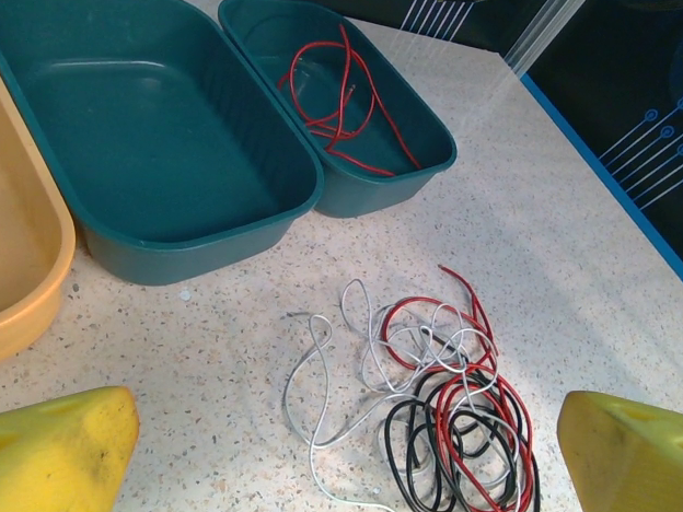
[request] Does the gap between the lens and the table at (537, 213) exceed 1300 millimeters?
[reply] no
[request] Could you check if the point at (152, 135) is closer to the camera than 800 millimeters?
[reply] yes
[request] Measure the point at (581, 334) to the table at (537, 213), straight line. Use millimeters.
[reply] 164 millimeters
[request] From where this photo was taken, how far away is the point at (393, 260)? Use millimeters.
[reply] 379 millimeters
[request] I'd like the distance from the camera to the point at (571, 154). Use millimeters.
[reply] 672 millimeters
